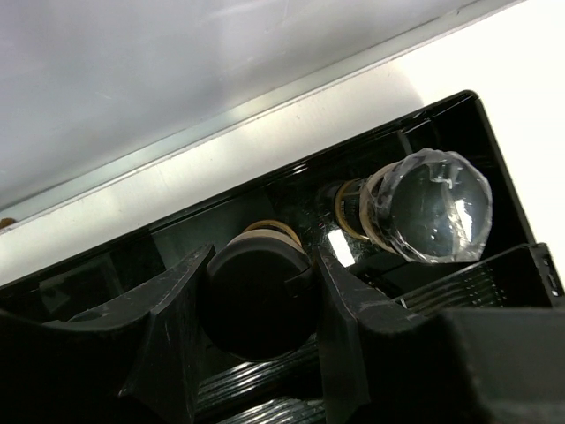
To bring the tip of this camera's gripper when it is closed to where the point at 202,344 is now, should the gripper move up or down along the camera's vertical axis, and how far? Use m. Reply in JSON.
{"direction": "down", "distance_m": 0.030}

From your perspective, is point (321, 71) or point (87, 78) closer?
point (87, 78)

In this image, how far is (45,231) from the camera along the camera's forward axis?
0.230 metres

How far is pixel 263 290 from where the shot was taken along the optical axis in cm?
11.1

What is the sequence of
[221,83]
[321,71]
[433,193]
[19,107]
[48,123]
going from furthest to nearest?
[321,71] > [221,83] > [48,123] > [19,107] > [433,193]

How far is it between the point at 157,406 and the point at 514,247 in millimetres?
183

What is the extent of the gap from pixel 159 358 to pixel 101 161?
211 mm

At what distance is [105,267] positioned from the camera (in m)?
0.226

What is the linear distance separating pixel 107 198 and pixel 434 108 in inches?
8.15

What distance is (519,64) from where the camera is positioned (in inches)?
9.00

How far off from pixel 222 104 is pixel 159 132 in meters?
0.048

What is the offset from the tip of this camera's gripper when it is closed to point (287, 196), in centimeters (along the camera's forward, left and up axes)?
(7.5, -1.3, 2.9)

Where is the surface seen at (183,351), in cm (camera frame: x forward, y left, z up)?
(10.0, 2.7, -3.9)

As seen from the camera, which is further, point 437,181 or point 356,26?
point 356,26

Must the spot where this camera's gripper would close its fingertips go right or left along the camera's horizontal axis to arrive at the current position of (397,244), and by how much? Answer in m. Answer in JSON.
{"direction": "right", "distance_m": 0.048}

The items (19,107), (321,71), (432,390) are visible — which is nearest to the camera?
(432,390)

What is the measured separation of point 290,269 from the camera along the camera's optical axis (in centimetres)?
11.1

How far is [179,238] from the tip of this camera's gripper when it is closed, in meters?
0.095

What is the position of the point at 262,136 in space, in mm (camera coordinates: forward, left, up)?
(230, 9, 52)

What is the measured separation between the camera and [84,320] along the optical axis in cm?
7.0

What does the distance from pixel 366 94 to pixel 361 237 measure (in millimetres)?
95

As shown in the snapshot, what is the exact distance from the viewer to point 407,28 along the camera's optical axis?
0.246 meters

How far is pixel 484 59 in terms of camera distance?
0.749 feet

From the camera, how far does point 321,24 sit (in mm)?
194

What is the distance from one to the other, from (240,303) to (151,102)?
14.2cm

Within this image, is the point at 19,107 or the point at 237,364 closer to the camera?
the point at 19,107

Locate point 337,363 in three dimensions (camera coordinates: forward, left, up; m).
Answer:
(0.087, -0.016, -0.037)
